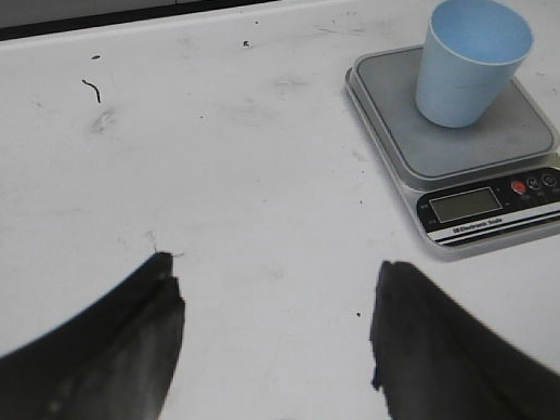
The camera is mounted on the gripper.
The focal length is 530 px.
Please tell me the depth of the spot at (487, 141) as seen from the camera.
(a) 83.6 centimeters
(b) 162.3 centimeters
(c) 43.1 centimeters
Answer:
(c) 43.1 centimeters
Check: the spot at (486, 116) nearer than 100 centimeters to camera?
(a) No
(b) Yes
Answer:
(b) Yes
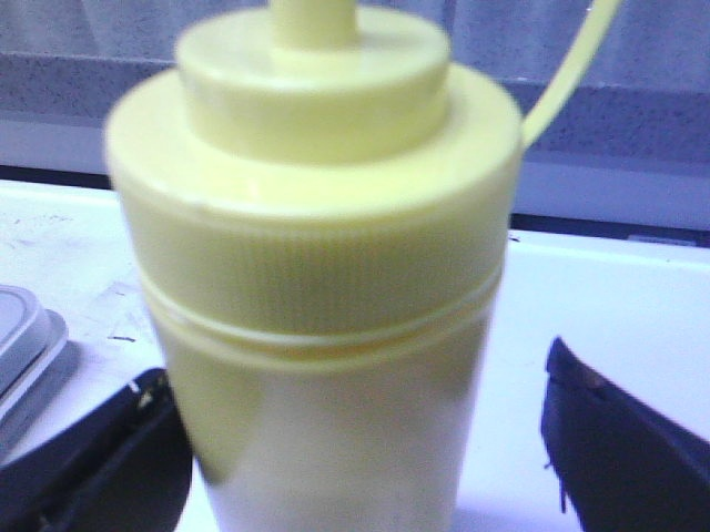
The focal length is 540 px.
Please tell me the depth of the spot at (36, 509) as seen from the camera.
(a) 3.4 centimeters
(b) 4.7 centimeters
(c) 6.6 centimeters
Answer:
(c) 6.6 centimeters
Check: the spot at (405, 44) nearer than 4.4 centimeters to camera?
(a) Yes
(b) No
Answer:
(b) No
